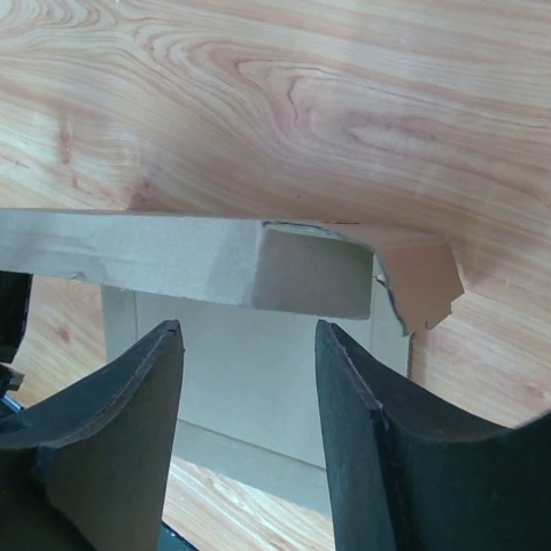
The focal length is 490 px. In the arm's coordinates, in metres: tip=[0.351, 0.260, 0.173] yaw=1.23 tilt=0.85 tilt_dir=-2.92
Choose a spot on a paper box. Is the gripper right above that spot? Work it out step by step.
Paper box: pixel (247, 278)
Spot straight below the gripper: (267, 313)
Offset right in the image ~ -0.008 m
Offset up in the image ~ 0.012 m
Image right, in the arm's axes = (cos(yaw), sin(yaw)) = (cos(1.23), sin(1.23)) = (0.334, 0.942)
Image up, in the arm's axes = (-sin(yaw), cos(yaw)) = (-0.942, 0.334)
Move = offset right * image right + offset up * image up = -0.008 * (0.334, 0.942) + 0.012 * (-0.942, 0.334) = (-0.014, -0.004) m
New position = tip + move = (0.351, 0.260) + (-0.014, -0.004) = (0.337, 0.256) m
Length of the move = sqrt((-0.014)**2 + (-0.004)**2) = 0.015 m
Lined up (within 0.02 m)? 0.015 < 0.02, so yes
